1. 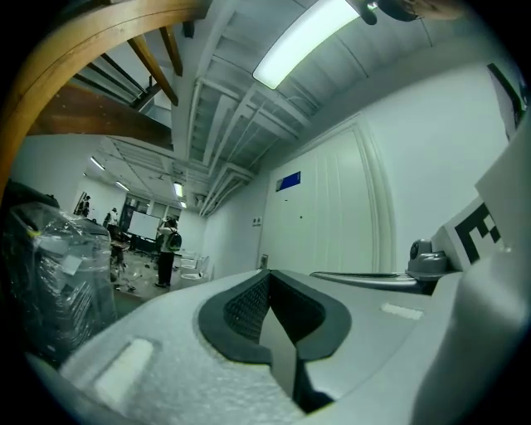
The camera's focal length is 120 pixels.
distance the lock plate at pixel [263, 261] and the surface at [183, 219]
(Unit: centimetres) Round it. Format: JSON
{"value_cm": 380}
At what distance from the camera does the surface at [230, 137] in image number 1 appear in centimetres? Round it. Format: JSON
{"value_cm": 151}
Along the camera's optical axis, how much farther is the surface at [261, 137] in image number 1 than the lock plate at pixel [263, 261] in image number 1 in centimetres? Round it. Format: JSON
{"value_cm": 48}
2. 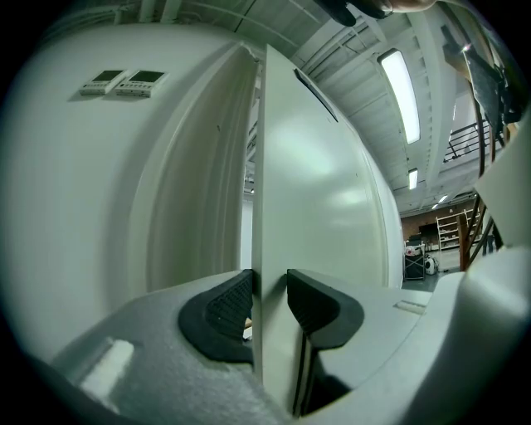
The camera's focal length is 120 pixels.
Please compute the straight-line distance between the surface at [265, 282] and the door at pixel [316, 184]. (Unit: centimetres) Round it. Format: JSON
{"value_cm": 14}
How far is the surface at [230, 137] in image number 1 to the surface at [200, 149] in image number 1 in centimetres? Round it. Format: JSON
{"value_cm": 69}
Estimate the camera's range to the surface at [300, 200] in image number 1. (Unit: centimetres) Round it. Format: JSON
{"value_cm": 88}
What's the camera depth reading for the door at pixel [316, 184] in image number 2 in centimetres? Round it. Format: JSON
{"value_cm": 16}
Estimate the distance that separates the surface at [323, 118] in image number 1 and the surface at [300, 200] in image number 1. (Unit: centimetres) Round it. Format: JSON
{"value_cm": 80}
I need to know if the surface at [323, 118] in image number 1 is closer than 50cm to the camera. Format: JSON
{"value": false}
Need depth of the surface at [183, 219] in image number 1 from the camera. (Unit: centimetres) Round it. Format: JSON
{"value_cm": 363}
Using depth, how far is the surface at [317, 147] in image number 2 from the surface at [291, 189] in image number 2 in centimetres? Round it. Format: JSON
{"value_cm": 13}
